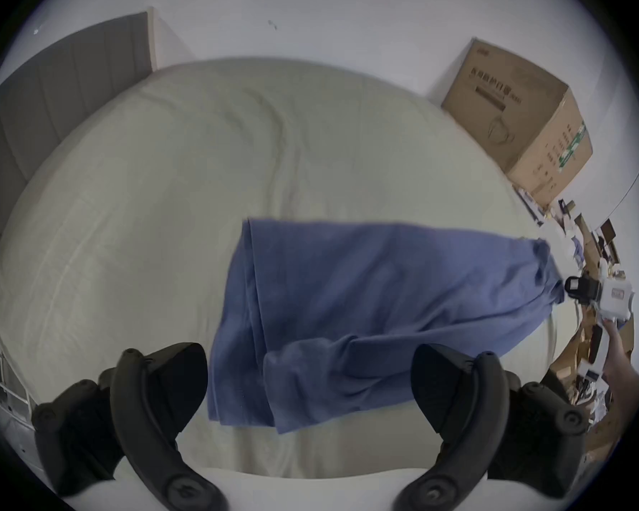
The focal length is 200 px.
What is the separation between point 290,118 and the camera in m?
0.281

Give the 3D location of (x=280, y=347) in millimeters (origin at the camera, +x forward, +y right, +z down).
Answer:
(133, -27, 66)

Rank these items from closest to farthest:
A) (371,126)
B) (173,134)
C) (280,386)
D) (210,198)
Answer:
(280,386), (210,198), (173,134), (371,126)

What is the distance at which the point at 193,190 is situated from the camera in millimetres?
179

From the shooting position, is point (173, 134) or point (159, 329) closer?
point (159, 329)

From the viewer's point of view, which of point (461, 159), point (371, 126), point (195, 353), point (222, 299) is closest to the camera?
point (195, 353)

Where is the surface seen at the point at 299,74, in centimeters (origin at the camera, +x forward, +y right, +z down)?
(45.3, -5.4, -55.0)

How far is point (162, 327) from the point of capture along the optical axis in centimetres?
11.8

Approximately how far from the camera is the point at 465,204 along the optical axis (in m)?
0.285

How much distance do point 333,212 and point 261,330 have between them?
13.0cm

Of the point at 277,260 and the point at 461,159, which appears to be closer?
the point at 277,260

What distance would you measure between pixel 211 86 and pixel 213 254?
46.9 centimetres

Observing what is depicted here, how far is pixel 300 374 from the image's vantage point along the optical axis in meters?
0.122

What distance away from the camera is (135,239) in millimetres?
141

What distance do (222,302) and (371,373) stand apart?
0.122 m

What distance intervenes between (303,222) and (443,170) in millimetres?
314

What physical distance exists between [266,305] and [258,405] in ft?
0.240

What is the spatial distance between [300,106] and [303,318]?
36.4 centimetres

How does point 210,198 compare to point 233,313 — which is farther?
point 210,198

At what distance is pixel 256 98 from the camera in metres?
0.305

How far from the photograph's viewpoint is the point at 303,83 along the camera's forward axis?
0.400 m

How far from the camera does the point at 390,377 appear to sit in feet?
0.425

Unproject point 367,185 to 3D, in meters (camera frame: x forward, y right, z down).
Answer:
(0.235, 0.059, -0.085)
